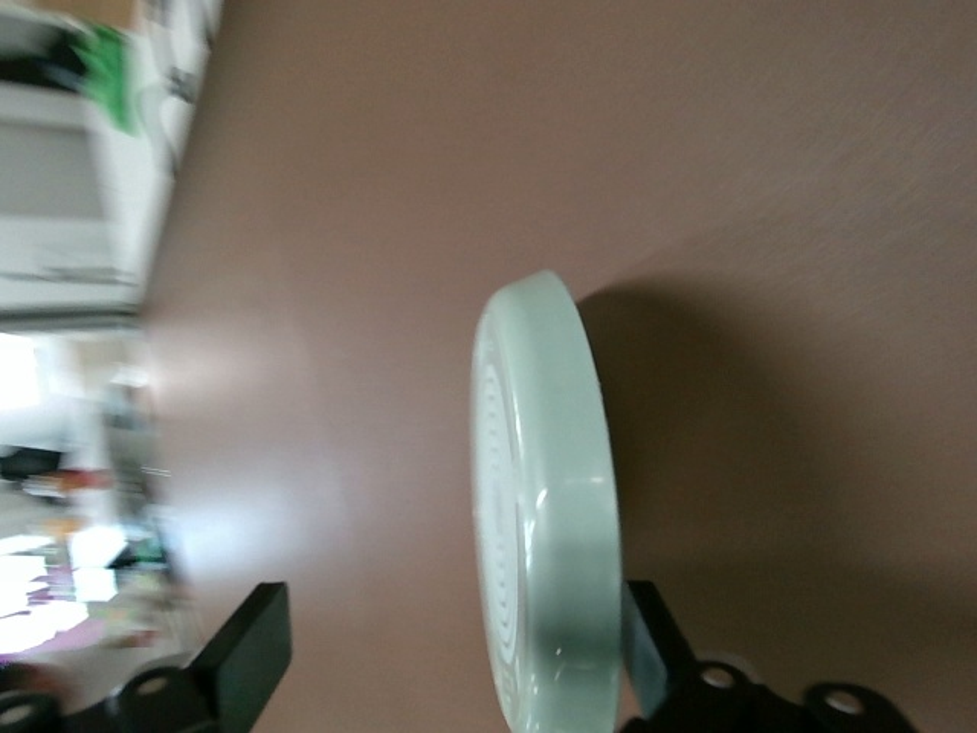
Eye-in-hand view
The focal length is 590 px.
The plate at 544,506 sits 40 mm from the gripper's fingertips.
